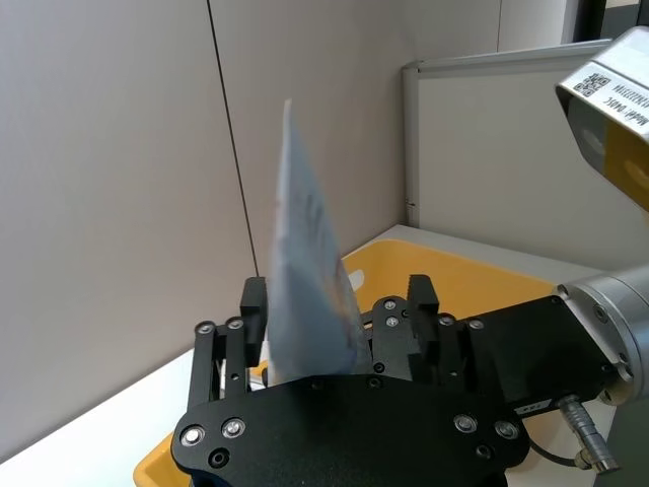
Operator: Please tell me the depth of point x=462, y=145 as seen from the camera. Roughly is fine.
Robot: 81cm.
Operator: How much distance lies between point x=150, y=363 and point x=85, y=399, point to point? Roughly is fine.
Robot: 9cm.
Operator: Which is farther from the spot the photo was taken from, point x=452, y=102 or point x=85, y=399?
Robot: Point x=452, y=102.
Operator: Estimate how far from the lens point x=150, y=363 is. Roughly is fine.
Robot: 58cm.
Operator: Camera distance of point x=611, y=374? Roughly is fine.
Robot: 16cm.
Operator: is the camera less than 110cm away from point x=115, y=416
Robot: Yes.
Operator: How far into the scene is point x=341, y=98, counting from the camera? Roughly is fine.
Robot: 72cm.
